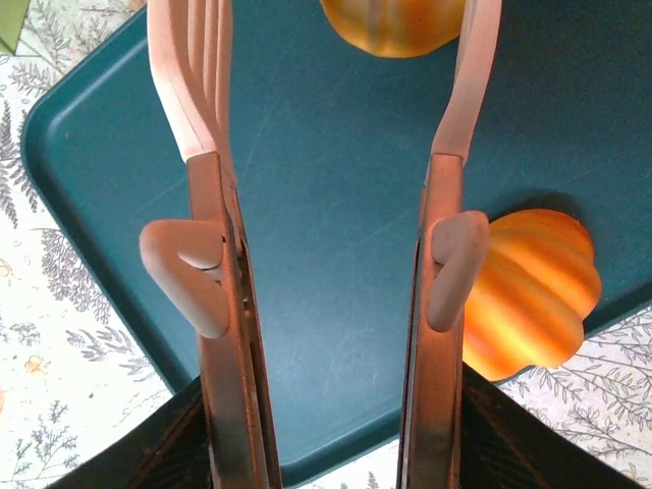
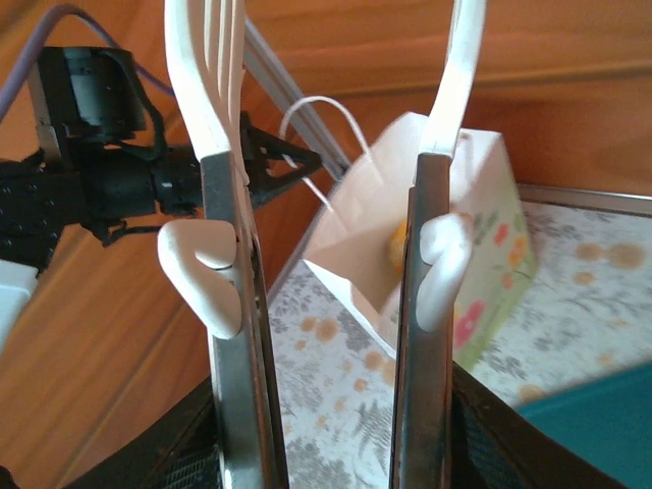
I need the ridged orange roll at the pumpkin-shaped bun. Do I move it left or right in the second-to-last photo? Left
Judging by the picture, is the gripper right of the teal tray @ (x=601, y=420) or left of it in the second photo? Left
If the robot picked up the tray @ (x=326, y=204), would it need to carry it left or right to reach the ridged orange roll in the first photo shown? Right
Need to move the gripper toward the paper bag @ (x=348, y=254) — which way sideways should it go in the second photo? Right
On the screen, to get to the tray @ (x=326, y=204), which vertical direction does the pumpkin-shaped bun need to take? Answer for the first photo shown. Down
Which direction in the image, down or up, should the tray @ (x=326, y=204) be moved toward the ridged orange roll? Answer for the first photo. Down
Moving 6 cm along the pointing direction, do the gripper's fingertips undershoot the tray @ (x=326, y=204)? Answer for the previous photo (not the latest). Yes
